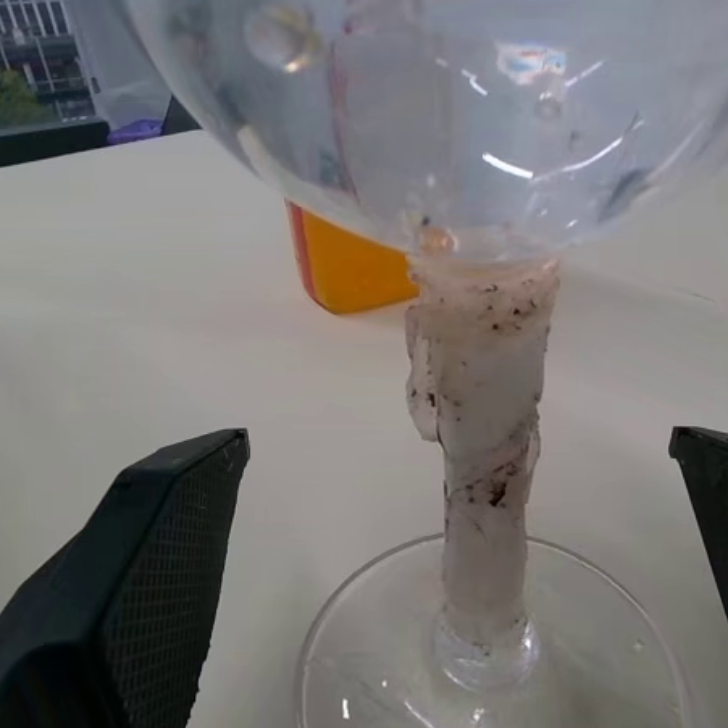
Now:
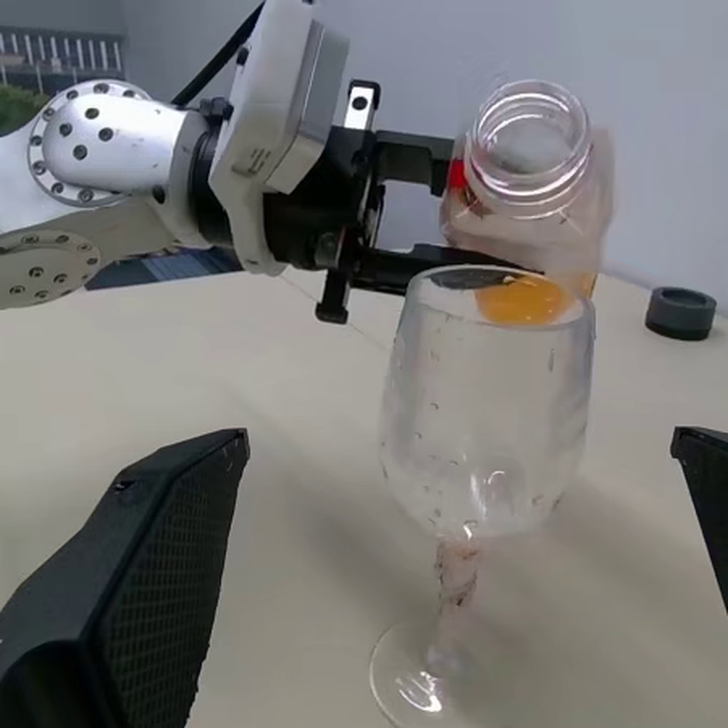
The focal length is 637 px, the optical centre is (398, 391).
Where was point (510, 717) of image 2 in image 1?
out of view
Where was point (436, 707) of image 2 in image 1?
out of view
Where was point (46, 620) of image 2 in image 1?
on the gripper
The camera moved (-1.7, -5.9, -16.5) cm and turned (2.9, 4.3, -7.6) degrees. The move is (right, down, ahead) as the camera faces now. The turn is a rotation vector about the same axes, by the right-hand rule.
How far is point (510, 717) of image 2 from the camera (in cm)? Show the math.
Same point in image 1: out of view, so can't triangulate
Depth by eye ≈ 25.4 cm
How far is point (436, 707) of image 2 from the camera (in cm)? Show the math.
Same point in image 1: out of view, so can't triangulate
Depth by eye ≈ 25.7 cm
